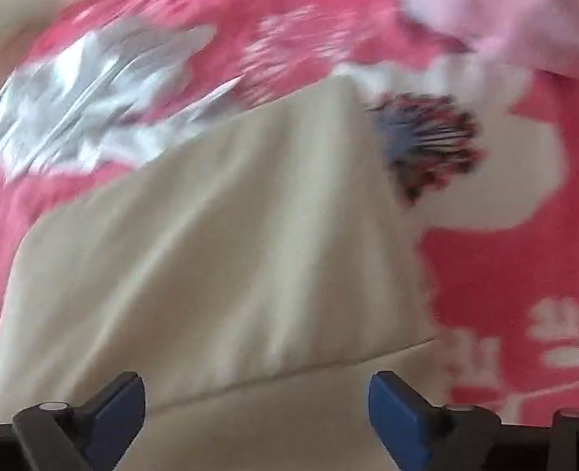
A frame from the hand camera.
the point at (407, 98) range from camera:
14.2 in.
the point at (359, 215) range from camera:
9.2 in.
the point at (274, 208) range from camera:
10.2 in.
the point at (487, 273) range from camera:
9.2 in.
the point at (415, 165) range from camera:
12.0 in.
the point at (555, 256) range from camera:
8.7 in.
